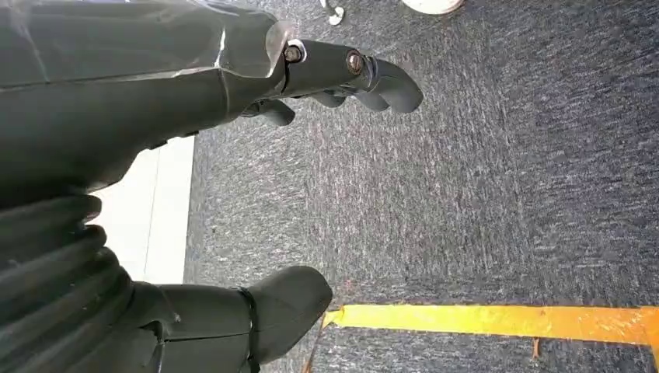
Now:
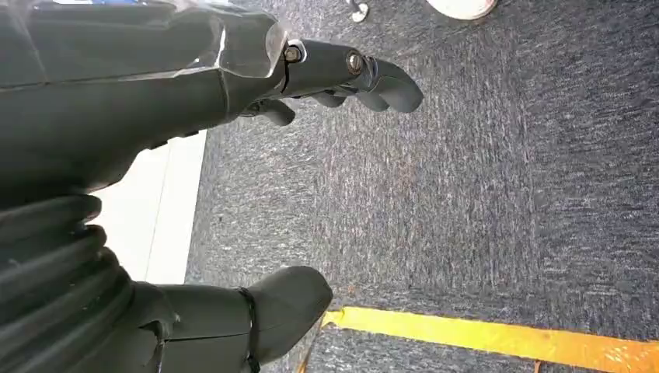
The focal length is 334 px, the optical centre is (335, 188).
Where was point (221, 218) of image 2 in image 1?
[214, 230]
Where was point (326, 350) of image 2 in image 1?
[329, 351]
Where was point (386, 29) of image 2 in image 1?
[363, 30]
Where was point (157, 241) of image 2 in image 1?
[151, 258]
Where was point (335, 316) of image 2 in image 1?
[335, 316]
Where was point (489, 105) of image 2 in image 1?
[468, 94]
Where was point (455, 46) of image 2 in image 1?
[430, 40]
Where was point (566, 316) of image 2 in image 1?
[559, 291]
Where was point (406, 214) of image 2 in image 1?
[397, 208]
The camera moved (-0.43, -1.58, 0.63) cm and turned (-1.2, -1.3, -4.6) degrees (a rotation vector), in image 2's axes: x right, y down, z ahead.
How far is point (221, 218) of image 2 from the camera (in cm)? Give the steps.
Same point in image 1: (214, 230)
Lens distortion: small
Corrected for the turn = (214, 230) rotated by (1.2, 1.3, 4.6) degrees = (220, 213)
Shift in y = 213 - 218 = -5 px, too small to triangulate
Depth by eye ≈ 106.4 cm
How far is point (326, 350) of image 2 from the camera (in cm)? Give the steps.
Same point in image 1: (329, 351)
Lens distortion: small
Corrected for the turn = (329, 351) rotated by (1.2, 1.3, 4.6) degrees = (324, 342)
Shift in y = 342 - 350 = -8 px, too small to triangulate
Depth by eye ≈ 71.6 cm
